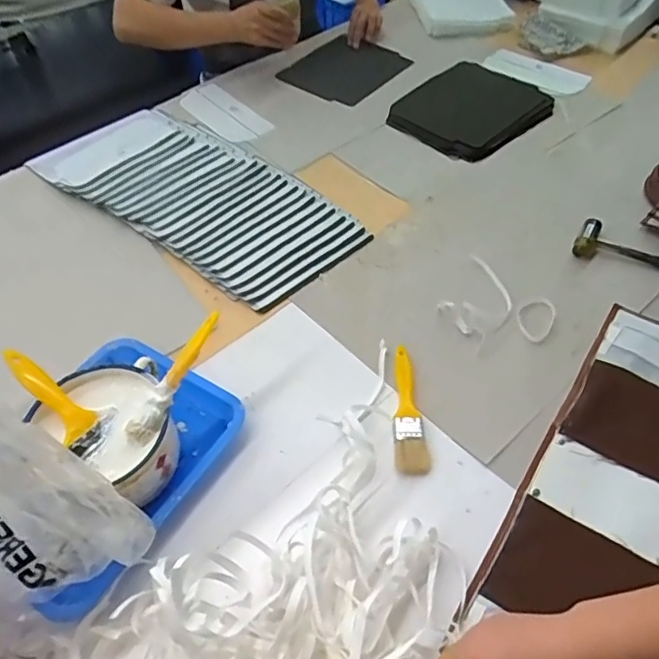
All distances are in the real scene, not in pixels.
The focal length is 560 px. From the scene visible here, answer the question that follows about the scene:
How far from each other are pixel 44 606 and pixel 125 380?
22.8 cm

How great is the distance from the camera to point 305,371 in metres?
0.732

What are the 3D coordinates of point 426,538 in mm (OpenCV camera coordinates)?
(95, 204, 542)

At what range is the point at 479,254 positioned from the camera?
0.860m

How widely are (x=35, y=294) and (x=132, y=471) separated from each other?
39.4 centimetres

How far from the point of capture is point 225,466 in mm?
626

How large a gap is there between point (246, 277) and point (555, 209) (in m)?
0.573

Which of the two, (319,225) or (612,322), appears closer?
(612,322)

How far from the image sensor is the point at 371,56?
1.324m

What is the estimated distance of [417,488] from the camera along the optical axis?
0.615 metres

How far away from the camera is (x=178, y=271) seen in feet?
2.777

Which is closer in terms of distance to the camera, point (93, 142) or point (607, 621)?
point (607, 621)

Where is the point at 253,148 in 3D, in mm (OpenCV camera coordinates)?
(-145, -345, 1061)

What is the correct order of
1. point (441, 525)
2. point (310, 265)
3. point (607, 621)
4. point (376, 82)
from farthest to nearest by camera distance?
1. point (376, 82)
2. point (310, 265)
3. point (441, 525)
4. point (607, 621)

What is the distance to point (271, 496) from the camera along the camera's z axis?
61.3cm

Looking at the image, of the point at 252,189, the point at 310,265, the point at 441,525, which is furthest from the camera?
the point at 252,189

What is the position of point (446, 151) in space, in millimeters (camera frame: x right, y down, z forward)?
(220, -335, 1043)

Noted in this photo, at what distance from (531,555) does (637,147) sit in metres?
0.953

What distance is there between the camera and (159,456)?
58.3cm

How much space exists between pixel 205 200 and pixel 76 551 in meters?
0.637

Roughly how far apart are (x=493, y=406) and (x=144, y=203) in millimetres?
660

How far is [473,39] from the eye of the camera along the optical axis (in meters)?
1.268
